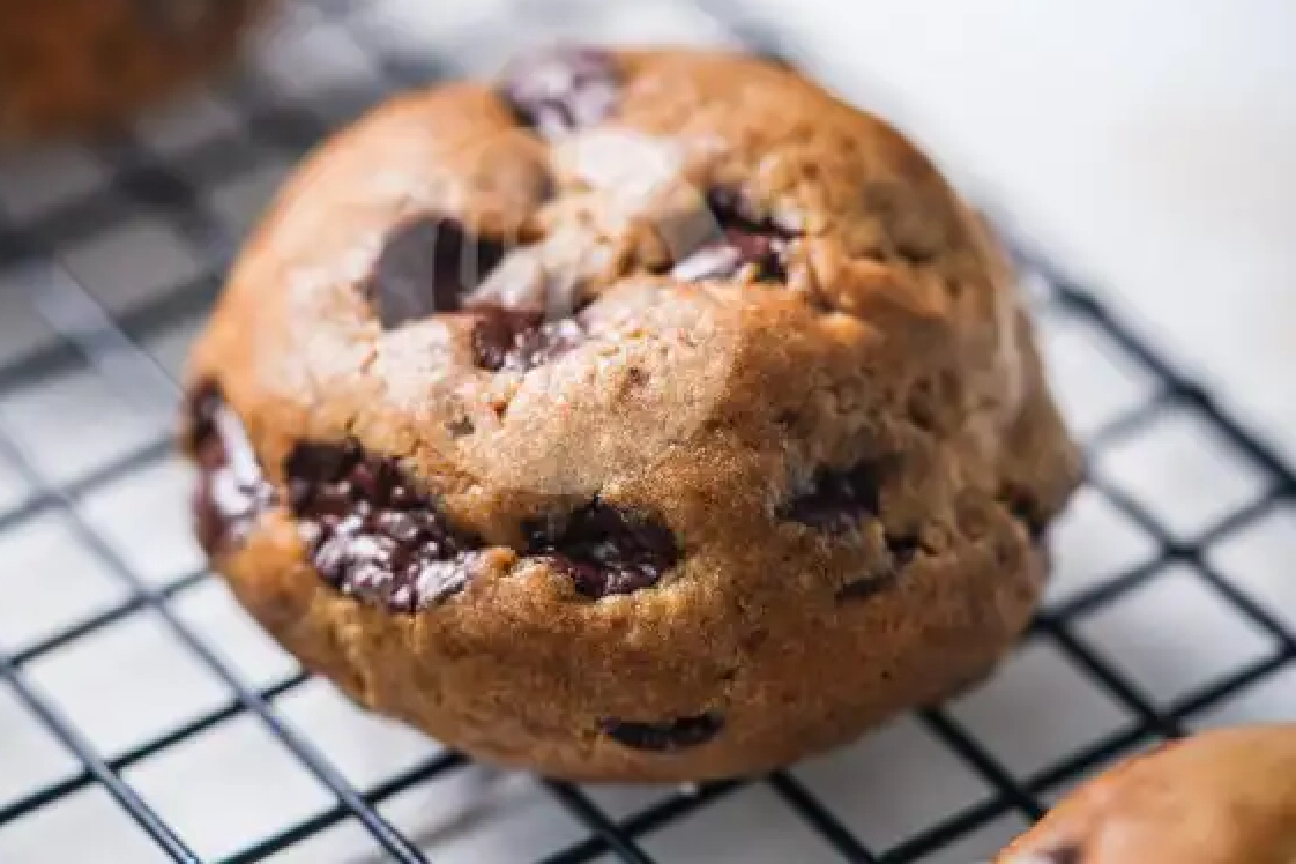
the chocolate chunk @ (375, 530) breadth:
1.0 centimeters.
the chocolate chunk @ (375, 530) span:
1.6 centimeters.
distance from camera to the chocolate chunk @ (375, 530):
27.8 centimeters.
